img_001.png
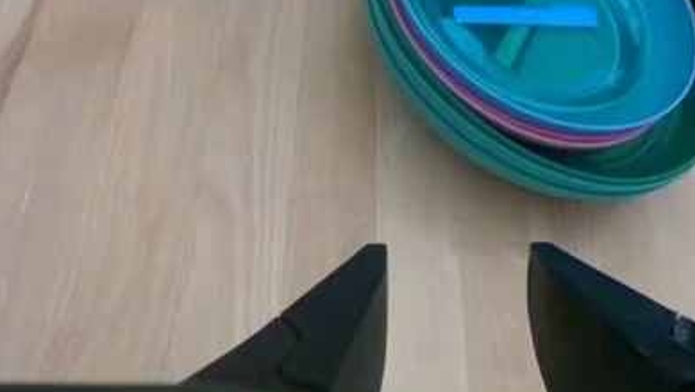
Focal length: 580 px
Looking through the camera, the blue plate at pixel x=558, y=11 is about 0.346 m away.
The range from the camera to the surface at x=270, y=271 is 0.290 m.
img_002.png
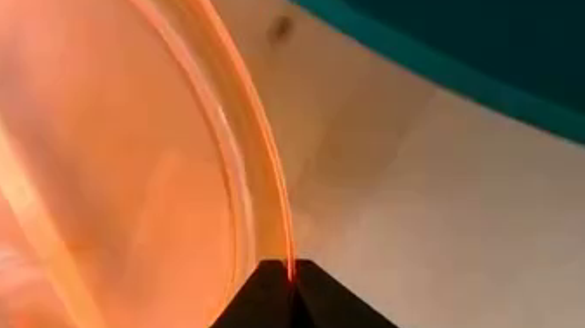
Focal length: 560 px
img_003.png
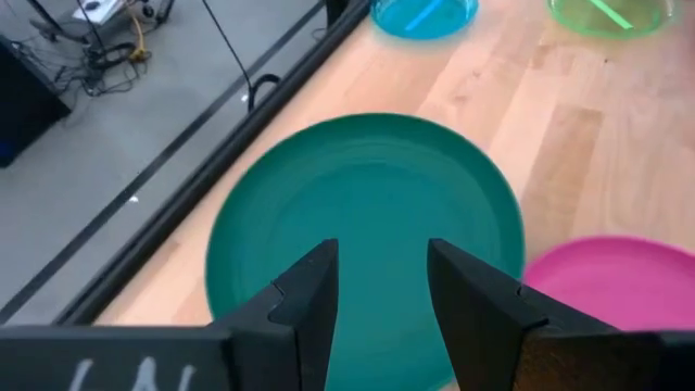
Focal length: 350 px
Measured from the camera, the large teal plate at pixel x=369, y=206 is 0.333 m away.
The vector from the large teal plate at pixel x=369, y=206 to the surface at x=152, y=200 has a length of 1.566 m.
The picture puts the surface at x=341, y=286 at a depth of 0.295 m.
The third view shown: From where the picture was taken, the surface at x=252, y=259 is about 0.308 m away.
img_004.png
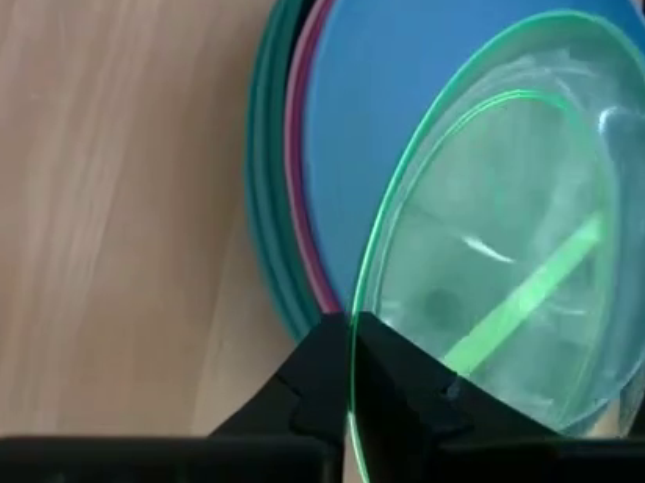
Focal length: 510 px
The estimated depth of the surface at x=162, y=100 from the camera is 0.192 m.
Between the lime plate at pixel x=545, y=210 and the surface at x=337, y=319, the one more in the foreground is the surface at x=337, y=319.
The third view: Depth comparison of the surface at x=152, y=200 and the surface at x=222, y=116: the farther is the surface at x=222, y=116.
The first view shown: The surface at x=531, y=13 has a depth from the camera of 0.343 m.
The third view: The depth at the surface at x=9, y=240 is 1.572 m.
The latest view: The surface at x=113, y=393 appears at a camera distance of 0.177 m.
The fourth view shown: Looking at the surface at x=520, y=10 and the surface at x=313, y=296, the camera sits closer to the surface at x=313, y=296.
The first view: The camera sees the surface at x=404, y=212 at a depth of 0.323 m.
